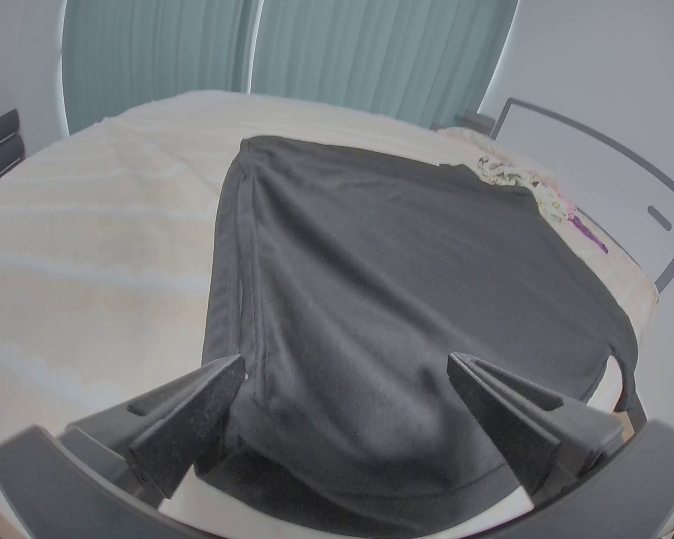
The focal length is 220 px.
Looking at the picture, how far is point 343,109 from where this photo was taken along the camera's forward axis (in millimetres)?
916

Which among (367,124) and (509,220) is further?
(367,124)

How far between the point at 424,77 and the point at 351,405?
6.347 feet

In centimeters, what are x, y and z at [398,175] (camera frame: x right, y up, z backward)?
(9.5, 14.5, -32.2)

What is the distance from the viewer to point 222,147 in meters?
0.289

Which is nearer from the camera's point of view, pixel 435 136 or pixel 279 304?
pixel 279 304

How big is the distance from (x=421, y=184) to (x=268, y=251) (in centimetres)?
27.9

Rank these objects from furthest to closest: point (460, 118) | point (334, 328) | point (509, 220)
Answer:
point (460, 118), point (509, 220), point (334, 328)

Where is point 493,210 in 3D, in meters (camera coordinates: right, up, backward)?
(0.278, 0.101, -0.338)

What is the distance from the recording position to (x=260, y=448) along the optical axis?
0.237ft

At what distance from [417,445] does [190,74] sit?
1.843 metres

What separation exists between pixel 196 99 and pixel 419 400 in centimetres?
107.0

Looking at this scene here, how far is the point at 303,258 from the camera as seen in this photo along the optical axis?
152 mm

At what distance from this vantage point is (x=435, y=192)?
316 mm

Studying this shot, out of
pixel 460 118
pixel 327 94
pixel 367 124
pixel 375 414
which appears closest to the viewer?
pixel 375 414

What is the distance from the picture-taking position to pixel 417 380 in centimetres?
10.6

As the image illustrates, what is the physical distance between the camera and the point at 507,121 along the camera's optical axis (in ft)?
3.806

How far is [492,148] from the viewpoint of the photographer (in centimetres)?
95.0

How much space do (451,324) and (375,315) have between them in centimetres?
5.5

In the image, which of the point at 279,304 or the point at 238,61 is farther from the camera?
the point at 238,61

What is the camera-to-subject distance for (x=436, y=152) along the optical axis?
1.978 feet

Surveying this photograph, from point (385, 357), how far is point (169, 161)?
31.6cm

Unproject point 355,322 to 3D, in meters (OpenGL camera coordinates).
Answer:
(0.010, -0.030, -0.125)
